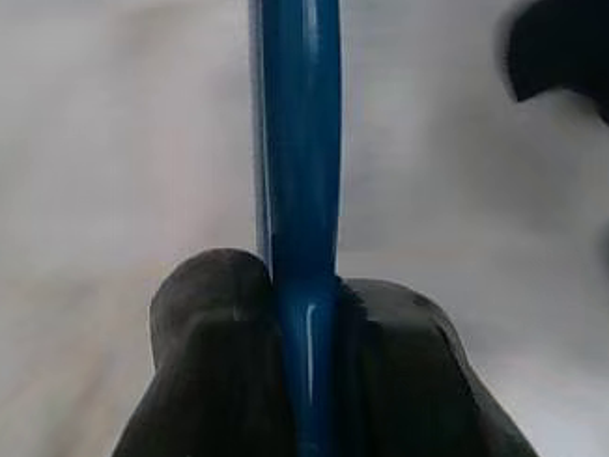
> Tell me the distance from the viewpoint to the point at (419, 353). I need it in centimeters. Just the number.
7.3
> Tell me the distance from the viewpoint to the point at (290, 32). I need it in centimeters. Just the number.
8.4
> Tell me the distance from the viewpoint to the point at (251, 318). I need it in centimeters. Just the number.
7.7
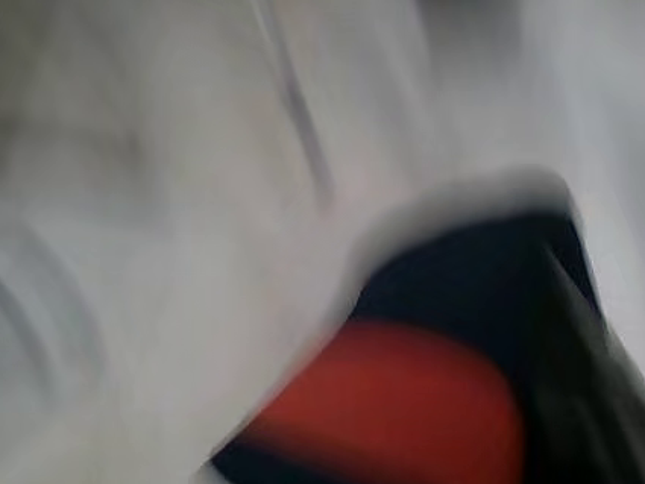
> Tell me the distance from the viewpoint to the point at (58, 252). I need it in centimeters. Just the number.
90.4
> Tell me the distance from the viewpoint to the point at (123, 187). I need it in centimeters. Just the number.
90.6
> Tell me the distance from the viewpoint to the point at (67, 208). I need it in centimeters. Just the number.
92.2
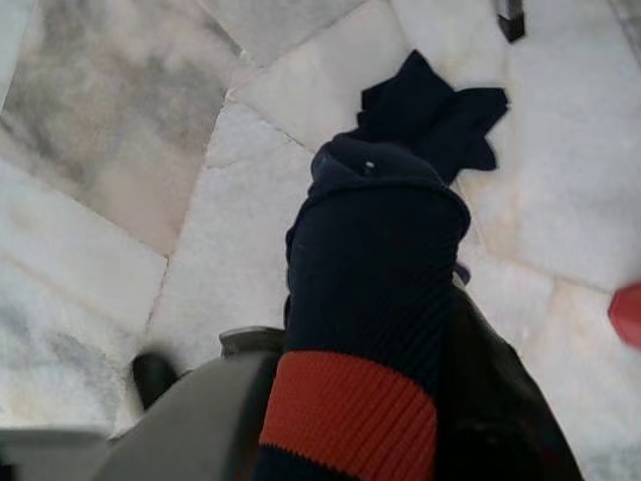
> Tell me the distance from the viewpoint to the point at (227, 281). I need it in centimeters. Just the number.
63.8
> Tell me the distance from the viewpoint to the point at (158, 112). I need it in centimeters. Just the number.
64.5
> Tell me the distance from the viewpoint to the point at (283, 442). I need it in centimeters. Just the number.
6.2
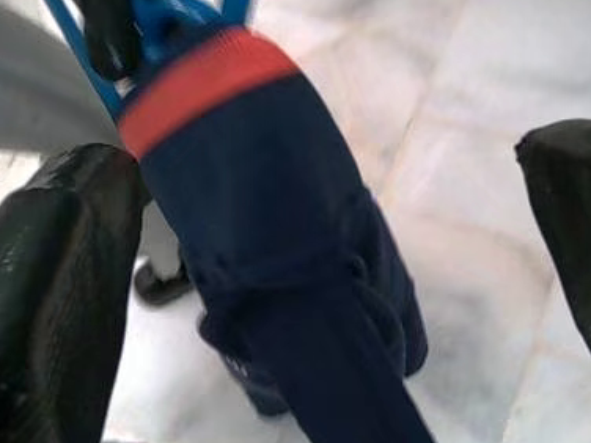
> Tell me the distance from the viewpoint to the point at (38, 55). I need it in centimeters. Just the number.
33.4
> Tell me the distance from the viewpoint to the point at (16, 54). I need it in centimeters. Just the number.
32.2
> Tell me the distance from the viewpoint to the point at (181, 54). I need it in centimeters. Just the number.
16.5
